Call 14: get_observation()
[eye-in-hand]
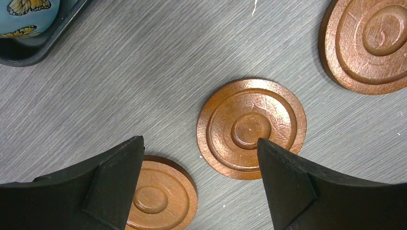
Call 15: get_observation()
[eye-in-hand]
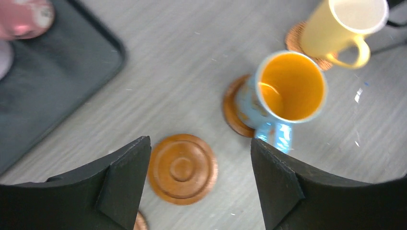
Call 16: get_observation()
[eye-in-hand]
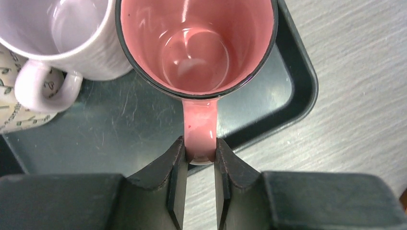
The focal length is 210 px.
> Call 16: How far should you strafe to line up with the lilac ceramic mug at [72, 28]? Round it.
13 centimeters to the left
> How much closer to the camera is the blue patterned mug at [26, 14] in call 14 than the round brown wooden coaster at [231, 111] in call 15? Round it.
20 centimeters
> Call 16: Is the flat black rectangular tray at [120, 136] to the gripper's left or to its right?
left
